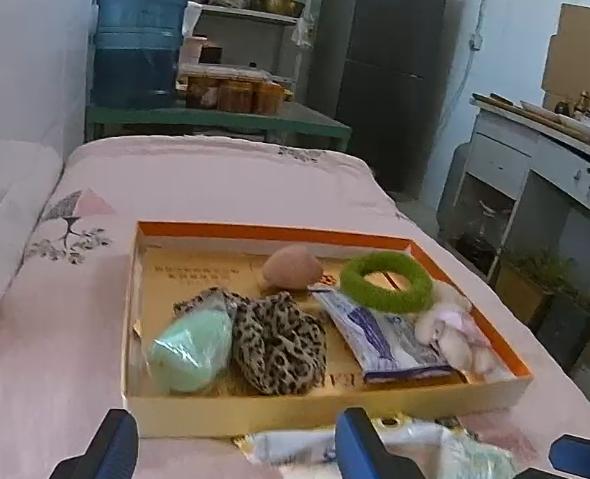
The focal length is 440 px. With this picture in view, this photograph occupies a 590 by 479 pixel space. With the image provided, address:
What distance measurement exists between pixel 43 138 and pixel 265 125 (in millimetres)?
851

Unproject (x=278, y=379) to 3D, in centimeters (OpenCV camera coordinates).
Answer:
(-1.0, 8.9, 27.1)

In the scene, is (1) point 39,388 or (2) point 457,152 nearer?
(1) point 39,388

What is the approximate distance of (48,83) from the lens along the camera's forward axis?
0.53 meters

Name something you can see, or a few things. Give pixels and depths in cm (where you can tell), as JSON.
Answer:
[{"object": "blue water jug", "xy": [137, 47]}, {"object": "dark fridge", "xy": [381, 61], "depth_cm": 231.0}]

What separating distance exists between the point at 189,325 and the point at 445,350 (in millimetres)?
185

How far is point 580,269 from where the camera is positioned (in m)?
1.43

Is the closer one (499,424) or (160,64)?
(499,424)

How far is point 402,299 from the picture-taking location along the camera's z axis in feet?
1.08

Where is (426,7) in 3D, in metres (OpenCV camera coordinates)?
(0.778, -1.344, 2.208)

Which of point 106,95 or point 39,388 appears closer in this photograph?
point 39,388

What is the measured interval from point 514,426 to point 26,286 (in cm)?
42.2

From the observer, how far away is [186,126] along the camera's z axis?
1328 millimetres

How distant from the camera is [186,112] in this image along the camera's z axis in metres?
1.22

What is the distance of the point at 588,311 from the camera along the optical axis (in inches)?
46.79

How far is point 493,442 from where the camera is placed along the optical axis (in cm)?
27.6

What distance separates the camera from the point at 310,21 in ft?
7.48

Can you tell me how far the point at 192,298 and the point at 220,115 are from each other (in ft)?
3.32
